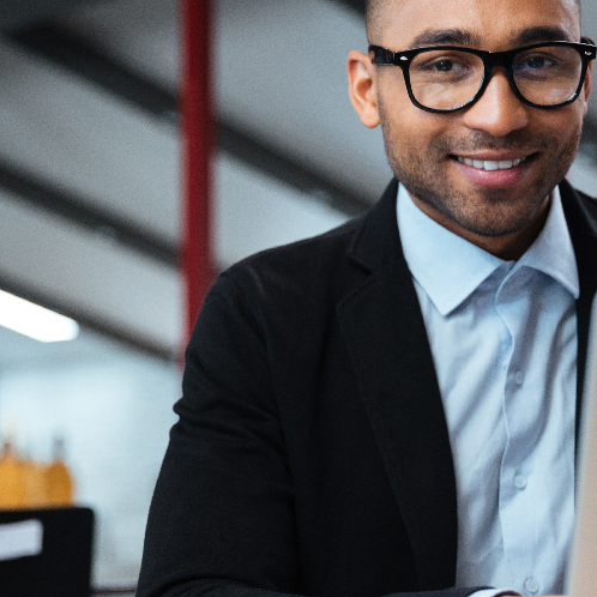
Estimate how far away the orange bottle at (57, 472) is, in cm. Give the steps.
Edges: (57, 437), (60, 506)
True size ≈ 15.3 cm
Apparent size = √((60 − 57)² + (506 − 437)²) = 69 px
Focal length ≈ 1260 px
Distance = focal length × true size ÷ apparent size = 1260 × 15.3 ÷ 69 = 279.4 cm
